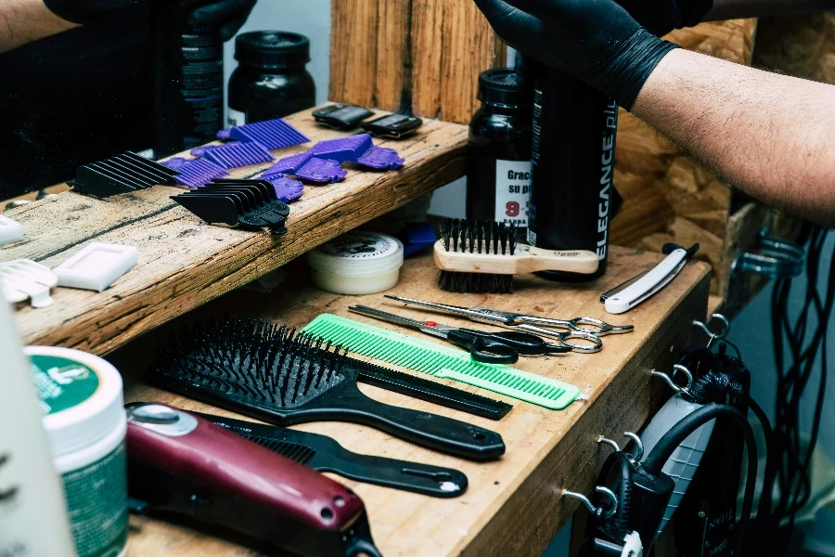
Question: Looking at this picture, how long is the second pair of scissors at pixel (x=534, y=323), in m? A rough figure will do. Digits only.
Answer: 0.17

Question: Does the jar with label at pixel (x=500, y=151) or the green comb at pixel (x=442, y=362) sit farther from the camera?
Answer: jar with label

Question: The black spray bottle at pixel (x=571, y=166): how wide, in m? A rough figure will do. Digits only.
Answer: 0.06

